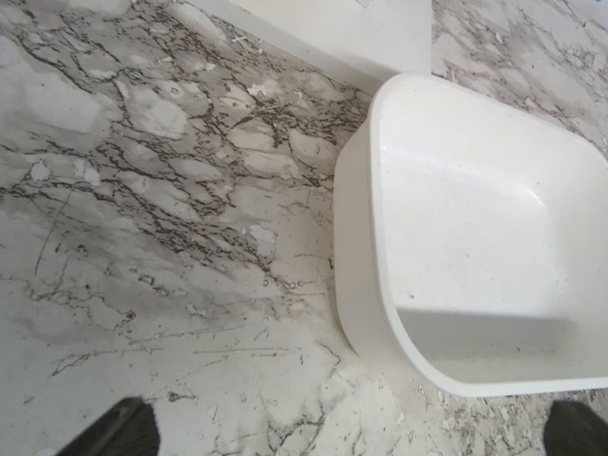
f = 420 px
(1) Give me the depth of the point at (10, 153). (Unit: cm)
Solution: 19.3 centimetres, roughly.
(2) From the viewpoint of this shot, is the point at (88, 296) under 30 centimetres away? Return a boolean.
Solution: true
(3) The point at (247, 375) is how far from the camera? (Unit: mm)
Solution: Around 213 millimetres.
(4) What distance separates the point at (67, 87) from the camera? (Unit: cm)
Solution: 21.0 centimetres from the camera.
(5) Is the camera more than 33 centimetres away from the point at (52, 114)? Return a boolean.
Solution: false
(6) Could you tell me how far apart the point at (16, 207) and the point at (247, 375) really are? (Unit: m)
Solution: About 0.123 metres.
